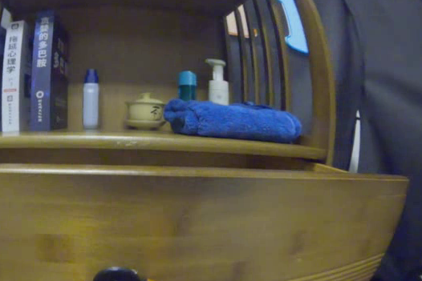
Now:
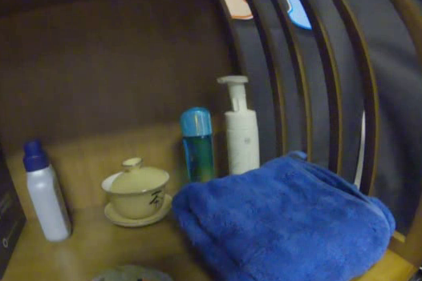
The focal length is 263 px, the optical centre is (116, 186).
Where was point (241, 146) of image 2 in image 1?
[215, 99]
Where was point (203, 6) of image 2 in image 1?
[211, 23]
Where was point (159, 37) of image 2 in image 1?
[179, 36]
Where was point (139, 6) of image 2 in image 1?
[171, 17]
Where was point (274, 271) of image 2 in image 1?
[196, 103]
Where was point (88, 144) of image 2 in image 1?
[121, 87]
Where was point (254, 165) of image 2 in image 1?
hidden
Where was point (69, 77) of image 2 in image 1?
[121, 48]
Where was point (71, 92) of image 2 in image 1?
[119, 56]
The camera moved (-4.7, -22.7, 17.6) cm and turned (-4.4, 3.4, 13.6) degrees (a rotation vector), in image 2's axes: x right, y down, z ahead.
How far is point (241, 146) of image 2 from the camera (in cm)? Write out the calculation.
Same point in image 1: (215, 99)
Lens distortion: too large to triangulate
Depth ≈ 31.4 cm
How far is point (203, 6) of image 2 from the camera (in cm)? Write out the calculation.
Same point in image 1: (211, 23)
Lens distortion: too large to triangulate
Depth ≈ 30.5 cm
